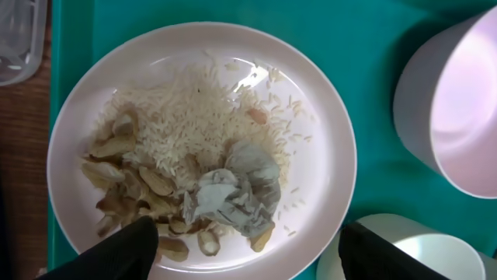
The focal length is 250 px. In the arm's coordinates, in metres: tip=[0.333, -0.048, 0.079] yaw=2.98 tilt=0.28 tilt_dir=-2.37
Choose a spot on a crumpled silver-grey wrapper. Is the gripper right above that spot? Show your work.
Crumpled silver-grey wrapper: at (236, 193)
Where the gripper would land: (239, 204)
Gap right in the picture ≈ -0.001 m
Gap up in the picture ≈ 0.006 m
Picture right, in the arm's axes = (cos(yaw), sin(yaw)) = (cos(2.98), sin(2.98)) = (-0.987, 0.161)
Picture up, in the arm's axes = (-sin(yaw), cos(yaw)) = (-0.161, -0.987)
Move = gap right × picture right + gap up × picture up = -0.001 × (-0.987, 0.161) + 0.006 × (-0.161, -0.987) = (0.000, -0.006) m
Goal = tip + move = (0.333, -0.048) + (0.000, -0.006) = (0.333, -0.054) m
Distance to move = √(0.000² + (-0.006)²) = 0.006 m
Lined up (within 0.02 m)? 0.006 < 0.02, so yes
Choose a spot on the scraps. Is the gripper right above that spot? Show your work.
Scraps: at (127, 183)
Where the gripper would land: (239, 204)
Gap right in the picture ≈ -0.061 m
Gap up in the picture ≈ -0.005 m, ignoring height (the point only appears above the landing spot because of the viewpoint)
Picture right, in the arm's axes = (cos(yaw), sin(yaw)) = (cos(2.98), sin(2.98)) = (-0.987, 0.161)
Picture up, in the arm's axes = (-sin(yaw), cos(yaw)) = (-0.161, -0.987)
Move = gap right × picture right + gap up × picture up = -0.061 × (-0.987, 0.161) + (-0.005) × (-0.161, -0.987) = (0.061, -0.005) m
Goal = tip + move = (0.333, -0.048) + (0.061, -0.005) = (0.394, -0.053) m
Distance to move = √(0.061² + (-0.005)²) = 0.061 m
Lined up (within 0.02 m)? 0.061 ≥ 0.02, so no
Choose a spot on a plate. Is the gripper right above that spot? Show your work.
Plate: at (311, 92)
Where the gripper would land: (239, 204)
Gap right in the picture ≈ 0.053 m
Gap up in the picture ≈ 0.048 m
Picture right, in the arm's axes = (cos(yaw), sin(yaw)) = (cos(2.98), sin(2.98)) = (-0.987, 0.161)
Picture up, in the arm's axes = (-sin(yaw), cos(yaw)) = (-0.161, -0.987)
Move = gap right × picture right + gap up × picture up = 0.053 × (-0.987, 0.161) + 0.048 × (-0.161, -0.987) = (-0.060, -0.039) m
Goal = tip + move = (0.333, -0.048) + (-0.060, -0.039) = (0.273, -0.087) m
Distance to move = √((-0.060)² + (-0.039)²) = 0.072 m
Lined up (within 0.02 m)? 0.072 ≥ 0.02, so no
